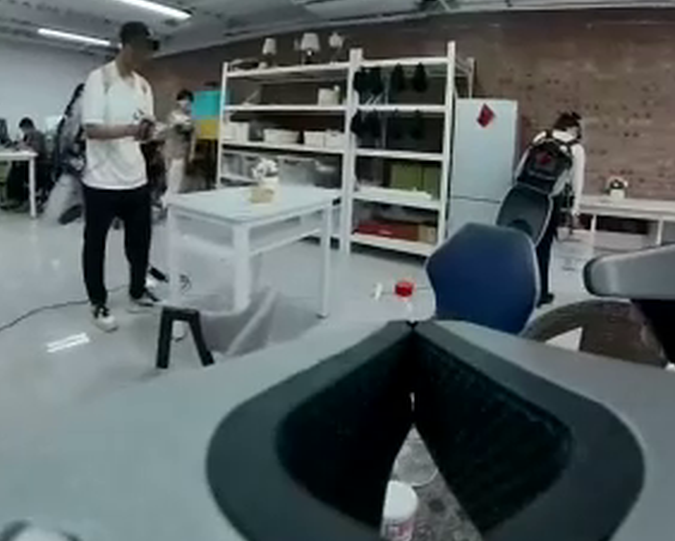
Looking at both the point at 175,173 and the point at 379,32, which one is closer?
the point at 379,32

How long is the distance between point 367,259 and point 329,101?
1.74 m

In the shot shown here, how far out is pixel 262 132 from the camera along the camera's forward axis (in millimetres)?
4191

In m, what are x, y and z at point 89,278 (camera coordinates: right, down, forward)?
(-1.508, 0.134, 2.142)

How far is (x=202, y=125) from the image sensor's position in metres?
4.91

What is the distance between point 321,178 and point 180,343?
2.30 m

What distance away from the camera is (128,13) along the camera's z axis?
403.5cm

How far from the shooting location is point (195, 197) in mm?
1947

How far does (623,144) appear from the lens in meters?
2.51

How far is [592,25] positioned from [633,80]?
0.68m

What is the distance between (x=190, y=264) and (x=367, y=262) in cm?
157.5

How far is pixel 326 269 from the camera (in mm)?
2332

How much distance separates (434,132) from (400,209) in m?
1.04

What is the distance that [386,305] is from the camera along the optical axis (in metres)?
2.68

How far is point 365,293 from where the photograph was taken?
2.88 m

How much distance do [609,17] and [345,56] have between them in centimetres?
297.4

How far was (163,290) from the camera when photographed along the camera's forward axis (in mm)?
2660

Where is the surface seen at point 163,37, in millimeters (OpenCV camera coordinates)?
(-3152, -3659, 5103)

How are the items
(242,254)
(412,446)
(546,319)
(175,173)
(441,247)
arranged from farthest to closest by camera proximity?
1. (175,173)
2. (242,254)
3. (441,247)
4. (546,319)
5. (412,446)

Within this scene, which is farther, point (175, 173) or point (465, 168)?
point (175, 173)

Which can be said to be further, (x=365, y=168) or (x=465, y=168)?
(x=365, y=168)

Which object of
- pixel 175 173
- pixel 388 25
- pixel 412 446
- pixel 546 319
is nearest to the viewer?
pixel 412 446

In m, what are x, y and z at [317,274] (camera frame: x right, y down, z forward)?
(-0.176, 0.033, 3.233)
